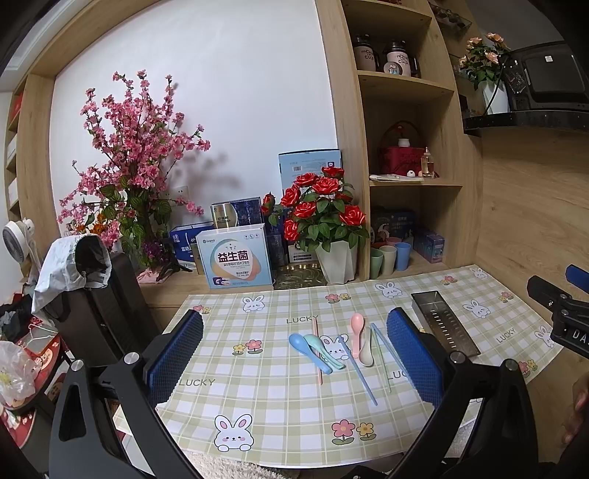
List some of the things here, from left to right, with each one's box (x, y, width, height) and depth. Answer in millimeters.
- pink blossom plant: [57, 70, 153, 197], 823 mm
- white and blue box: [170, 221, 45, 45], 1041 mm
- white and blue box: [197, 224, 76, 65], 862 mm
- red rose potted plant: [266, 167, 103, 117], 685 mm
- white and blue box: [278, 149, 64, 41], 942 mm
- blue plastic spoon: [289, 333, 43, 41], 526 mm
- mint green spoon: [304, 334, 41, 35], 526 mm
- pink plastic spoon: [350, 313, 14, 46], 574 mm
- beige plastic spoon: [359, 328, 15, 39], 459 mm
- plastic cup: [370, 248, 14, 31], 800 mm
- plastic cup: [379, 245, 18, 30], 863 mm
- plastic cup: [395, 242, 17, 29], 834 mm
- metal cutlery tray: [412, 291, 68, 66], 531 mm

